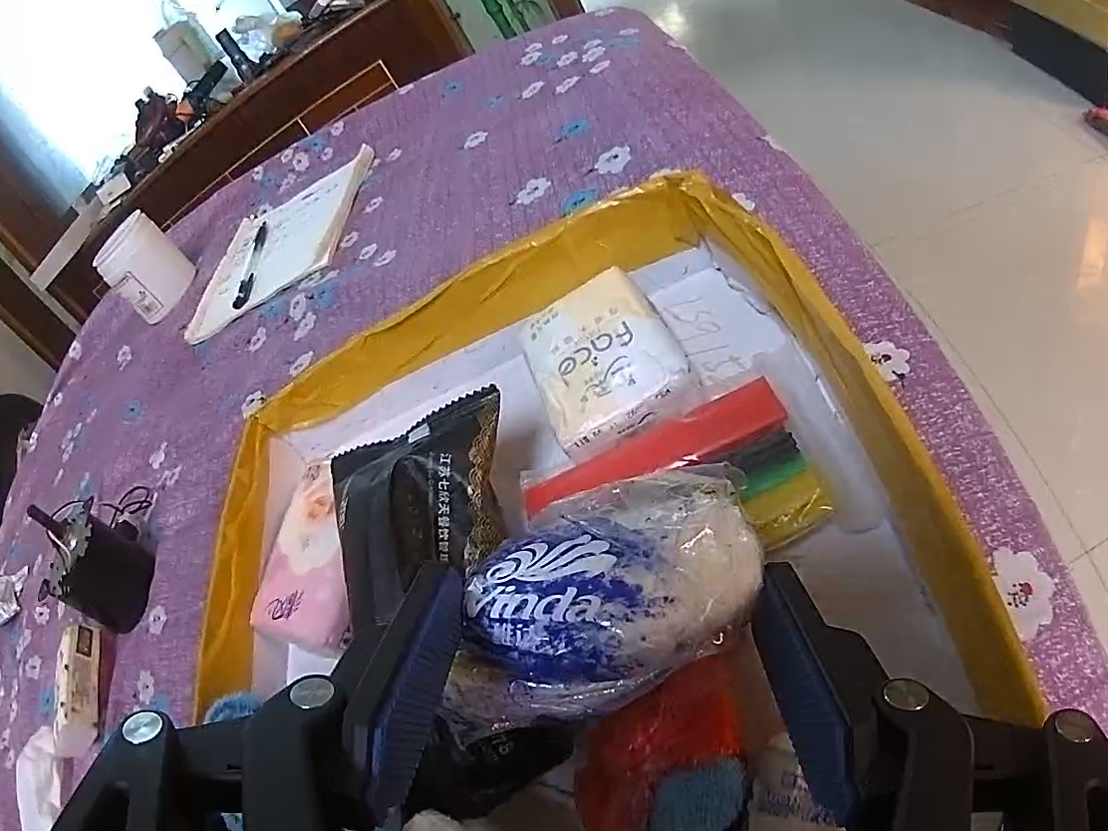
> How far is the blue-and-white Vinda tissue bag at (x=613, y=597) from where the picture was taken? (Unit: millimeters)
It's about 107 mm away.
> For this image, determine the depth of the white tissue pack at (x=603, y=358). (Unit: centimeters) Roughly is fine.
Close to 20 cm.
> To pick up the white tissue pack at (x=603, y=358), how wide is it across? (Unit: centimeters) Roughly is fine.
Around 5 cm, I'd say.
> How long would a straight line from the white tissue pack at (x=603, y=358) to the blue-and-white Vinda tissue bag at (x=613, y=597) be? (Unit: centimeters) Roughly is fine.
Straight line: 11 cm.
